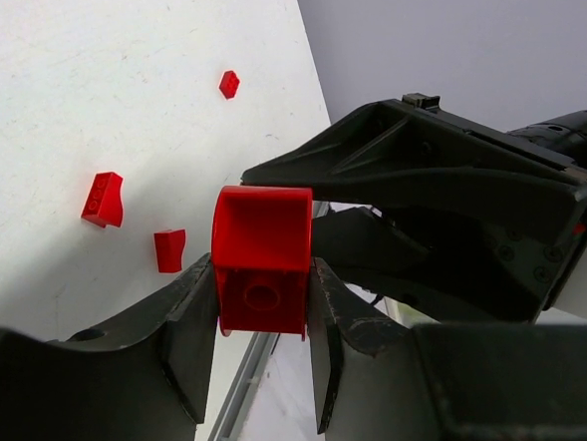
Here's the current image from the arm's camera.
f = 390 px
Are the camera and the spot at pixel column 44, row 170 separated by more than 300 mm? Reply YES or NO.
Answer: NO
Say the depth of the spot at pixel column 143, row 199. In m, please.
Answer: 0.291 m
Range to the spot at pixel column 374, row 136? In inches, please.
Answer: 7.5 in
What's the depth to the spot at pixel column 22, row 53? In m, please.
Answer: 0.211 m
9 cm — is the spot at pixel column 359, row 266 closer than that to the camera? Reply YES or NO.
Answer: NO
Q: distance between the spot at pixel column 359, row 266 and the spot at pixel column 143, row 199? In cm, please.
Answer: 18.5 cm
